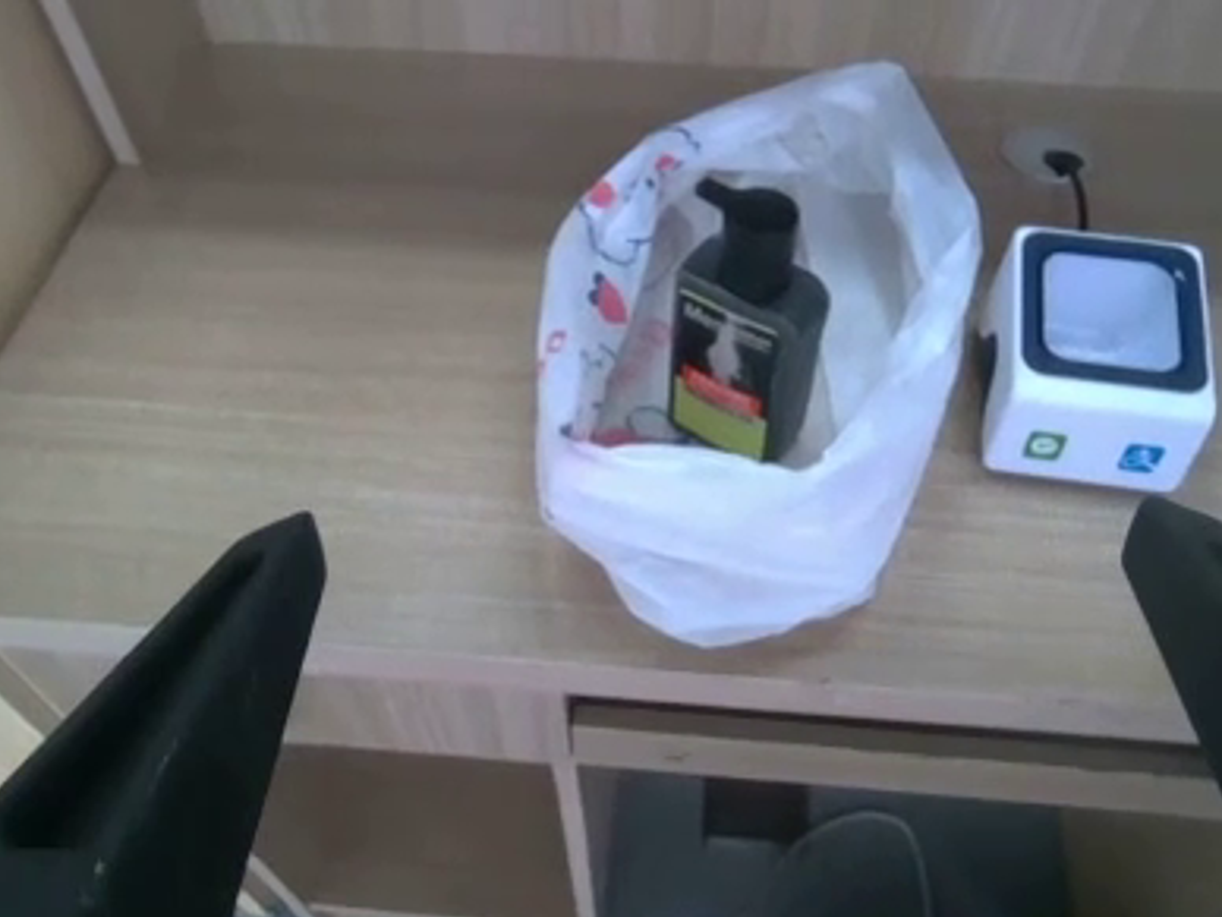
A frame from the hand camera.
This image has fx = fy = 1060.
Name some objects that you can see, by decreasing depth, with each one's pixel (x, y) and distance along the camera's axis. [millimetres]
black pump bottle: [748, 322]; 443 mm
white plastic bag: [700, 546]; 413 mm

